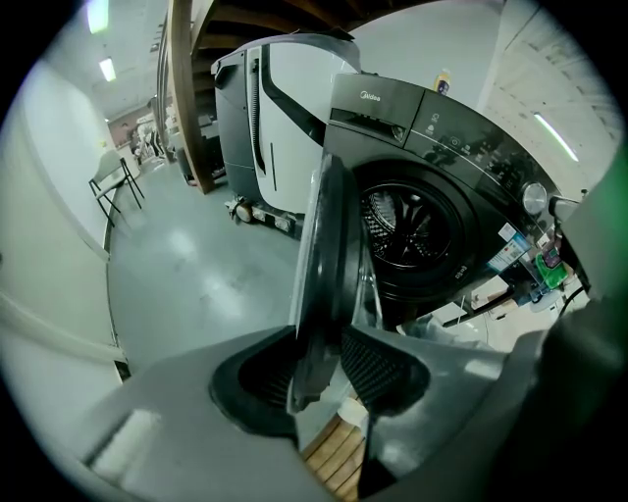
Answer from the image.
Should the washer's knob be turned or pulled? Turned
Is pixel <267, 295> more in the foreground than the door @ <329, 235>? no
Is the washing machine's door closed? No, the washing machine's door is open.
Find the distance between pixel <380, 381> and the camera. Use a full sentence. Pixel <380, 381> appears at a camera distance of 57 mm.
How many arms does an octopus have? An octopus has eight arms.
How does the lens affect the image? Strong fisheye distortion, dark corners
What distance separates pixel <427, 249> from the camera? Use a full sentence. The estimated depth of pixel <427, 249> from the camera is 365 mm.
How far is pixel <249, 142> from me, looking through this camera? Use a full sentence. From the lens, pixel <249, 142> is about 546 mm away.
